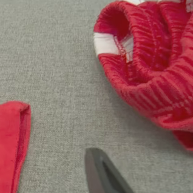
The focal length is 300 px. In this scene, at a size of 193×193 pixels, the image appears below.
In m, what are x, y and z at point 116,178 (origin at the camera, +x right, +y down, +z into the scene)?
(0.006, 0.024, 0.091)

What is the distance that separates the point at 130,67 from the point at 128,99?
4.6 centimetres

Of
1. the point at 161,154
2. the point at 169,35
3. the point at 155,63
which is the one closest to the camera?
the point at 161,154

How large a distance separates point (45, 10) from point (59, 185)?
0.168m

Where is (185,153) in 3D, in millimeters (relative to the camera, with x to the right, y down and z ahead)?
(40, 27, 153)

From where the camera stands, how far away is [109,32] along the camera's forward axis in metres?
0.202

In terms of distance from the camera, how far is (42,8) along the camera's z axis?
0.262 meters

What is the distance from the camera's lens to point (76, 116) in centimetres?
16.5

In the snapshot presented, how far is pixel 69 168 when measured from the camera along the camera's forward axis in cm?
14.1

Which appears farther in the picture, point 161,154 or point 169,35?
point 169,35

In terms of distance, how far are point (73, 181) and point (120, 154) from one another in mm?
27

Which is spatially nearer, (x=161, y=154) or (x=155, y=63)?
(x=161, y=154)

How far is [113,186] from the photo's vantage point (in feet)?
0.298

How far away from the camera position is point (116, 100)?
0.574ft

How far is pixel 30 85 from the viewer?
180 mm

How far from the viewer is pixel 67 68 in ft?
0.637

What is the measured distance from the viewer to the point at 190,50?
0.137m

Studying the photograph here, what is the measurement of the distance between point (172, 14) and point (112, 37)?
3.5cm

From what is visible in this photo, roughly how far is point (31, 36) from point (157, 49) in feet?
0.299

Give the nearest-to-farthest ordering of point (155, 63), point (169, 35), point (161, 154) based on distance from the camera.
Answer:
point (161, 154)
point (155, 63)
point (169, 35)

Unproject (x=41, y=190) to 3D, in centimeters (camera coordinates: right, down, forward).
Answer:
(-2.4, 4.2, 13.2)

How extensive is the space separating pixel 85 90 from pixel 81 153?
4.6 centimetres
